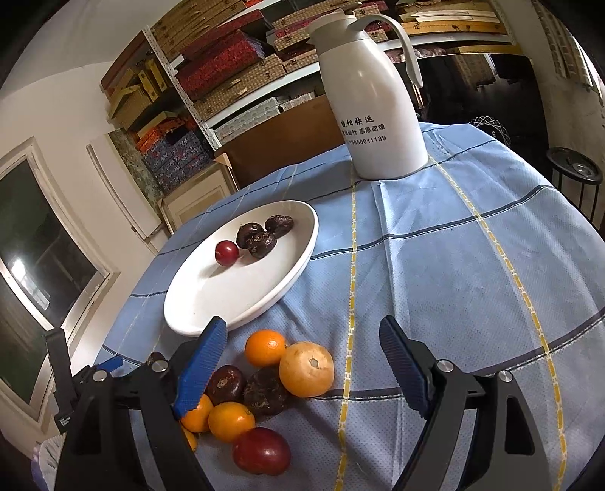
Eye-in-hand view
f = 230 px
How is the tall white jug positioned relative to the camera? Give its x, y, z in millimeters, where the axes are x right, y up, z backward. (101, 228, -274)
